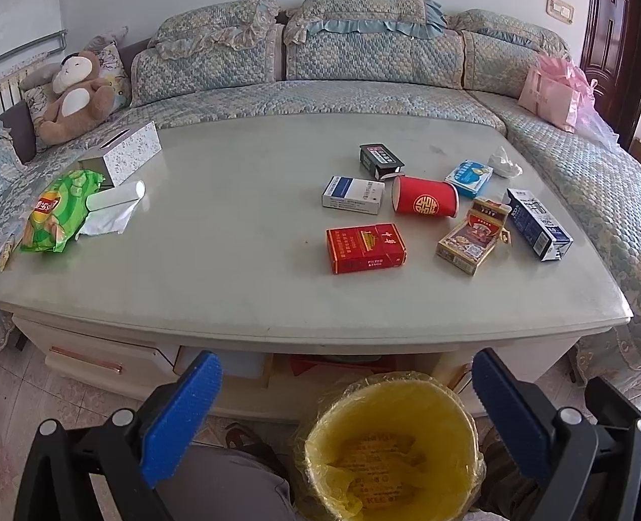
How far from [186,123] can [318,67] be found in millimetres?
731

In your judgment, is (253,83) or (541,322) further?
(253,83)

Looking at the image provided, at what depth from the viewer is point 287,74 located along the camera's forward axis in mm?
1373

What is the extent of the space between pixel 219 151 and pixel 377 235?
1.479 feet

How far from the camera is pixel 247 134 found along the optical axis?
0.70m

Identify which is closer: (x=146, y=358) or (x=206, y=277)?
(x=206, y=277)

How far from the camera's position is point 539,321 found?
0.971ft

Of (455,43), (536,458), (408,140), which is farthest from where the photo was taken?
(455,43)

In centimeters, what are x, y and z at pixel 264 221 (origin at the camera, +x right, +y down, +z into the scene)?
(-8.2, -5.6, 44.7)

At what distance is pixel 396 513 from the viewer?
41.2cm

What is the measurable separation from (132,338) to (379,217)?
0.38m

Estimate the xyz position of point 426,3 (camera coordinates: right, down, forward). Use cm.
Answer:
(54.0, -141.3, 118.2)

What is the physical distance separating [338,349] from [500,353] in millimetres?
276

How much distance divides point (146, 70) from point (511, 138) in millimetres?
1904

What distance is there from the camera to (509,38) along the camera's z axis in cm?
118.4

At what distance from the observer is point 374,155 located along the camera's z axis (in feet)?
1.74

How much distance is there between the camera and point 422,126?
719 millimetres

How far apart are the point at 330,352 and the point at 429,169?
1.323 feet

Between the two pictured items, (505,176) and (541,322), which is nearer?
(541,322)

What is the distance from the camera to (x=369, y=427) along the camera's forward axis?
56.6cm

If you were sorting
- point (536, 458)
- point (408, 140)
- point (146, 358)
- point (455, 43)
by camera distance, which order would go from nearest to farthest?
1. point (536, 458)
2. point (146, 358)
3. point (408, 140)
4. point (455, 43)

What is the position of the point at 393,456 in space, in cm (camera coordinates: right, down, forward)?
(15.2, 43.2, 56.8)

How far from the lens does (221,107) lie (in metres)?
1.12
